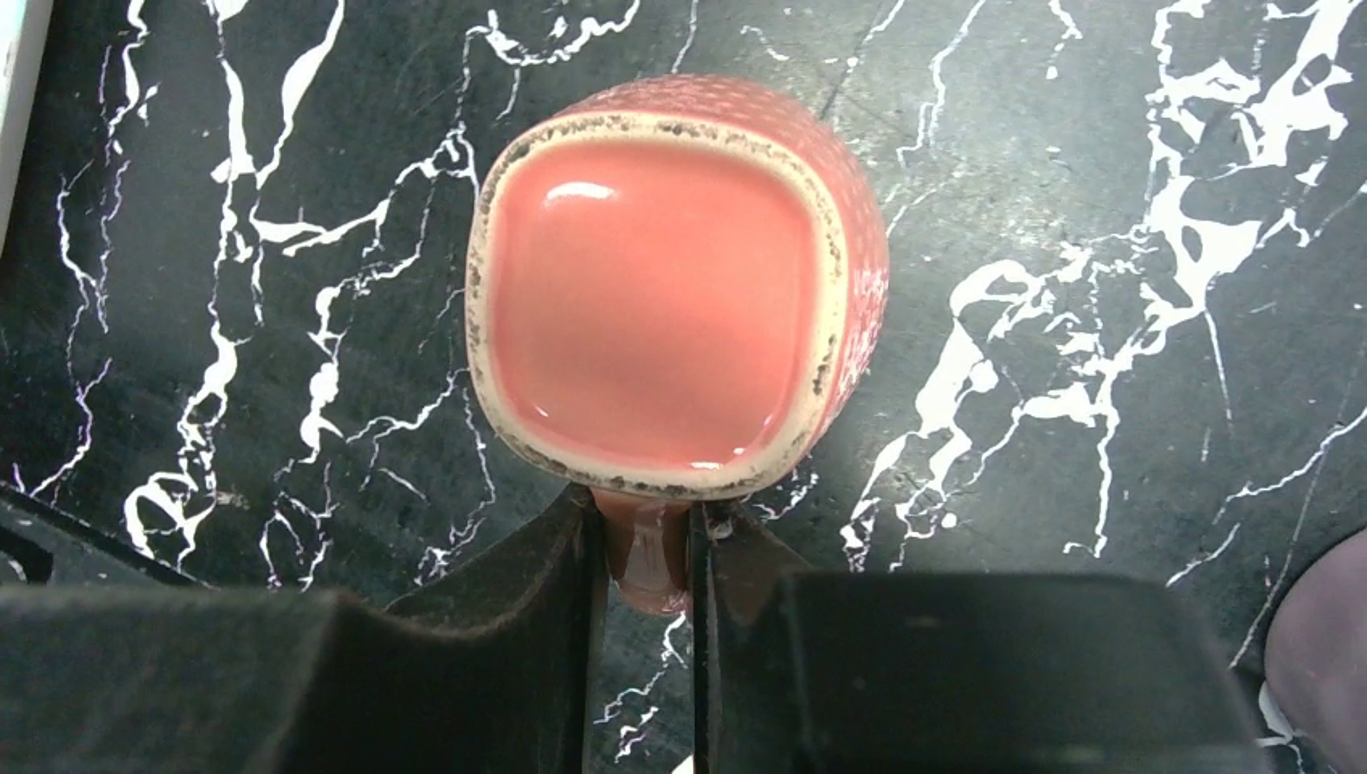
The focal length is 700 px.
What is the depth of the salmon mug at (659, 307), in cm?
8.8
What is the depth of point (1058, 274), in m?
0.180
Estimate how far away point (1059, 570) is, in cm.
20.2
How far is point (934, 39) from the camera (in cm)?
16.8
